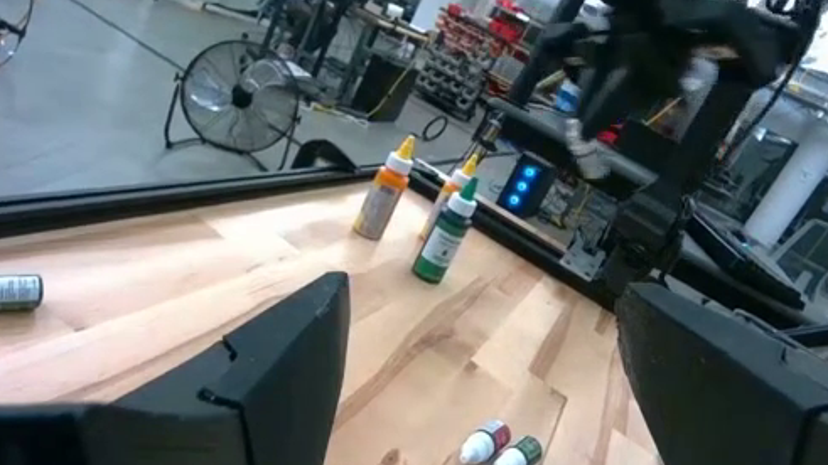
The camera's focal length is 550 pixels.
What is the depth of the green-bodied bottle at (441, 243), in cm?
59.4
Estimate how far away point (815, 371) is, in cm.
6.9
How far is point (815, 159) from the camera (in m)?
4.028
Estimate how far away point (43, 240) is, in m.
0.377
